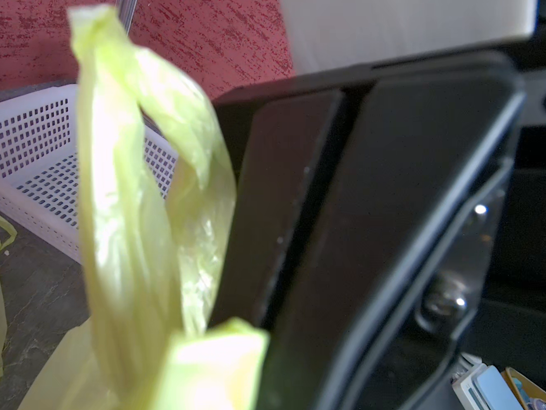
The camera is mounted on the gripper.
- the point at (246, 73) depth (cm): 67
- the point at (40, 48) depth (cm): 50
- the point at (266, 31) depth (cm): 62
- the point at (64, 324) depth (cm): 31
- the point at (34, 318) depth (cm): 29
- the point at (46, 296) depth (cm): 31
